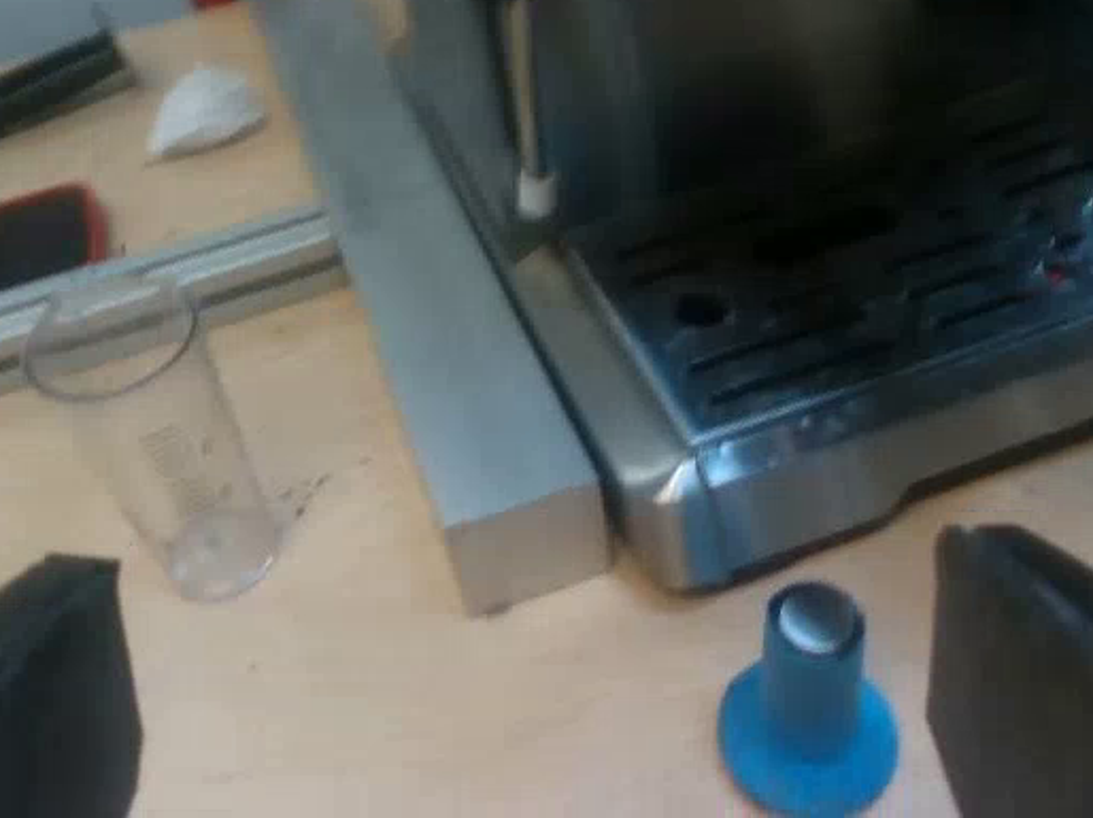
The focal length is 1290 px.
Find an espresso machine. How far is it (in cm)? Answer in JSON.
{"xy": [813, 54], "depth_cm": 46.0}
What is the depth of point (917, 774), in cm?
36.9
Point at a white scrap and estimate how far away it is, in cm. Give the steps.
Position in the image: (205, 115)
Opposite edges: (152, 128), (254, 87)
Apparent span = sqrt((254 - 152)^2 + (128 - 87)^2) = 110 px
Actual span: about 5.4 cm
Distance from the camera = focal length * actual span / apparent span = 1290 * 5.4 / 110 = 63.3 cm
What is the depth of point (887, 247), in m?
0.446
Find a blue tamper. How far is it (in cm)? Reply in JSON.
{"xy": [813, 702], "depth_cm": 33.9}
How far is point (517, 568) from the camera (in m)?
0.416
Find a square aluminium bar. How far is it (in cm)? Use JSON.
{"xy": [430, 266], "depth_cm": 47.7}
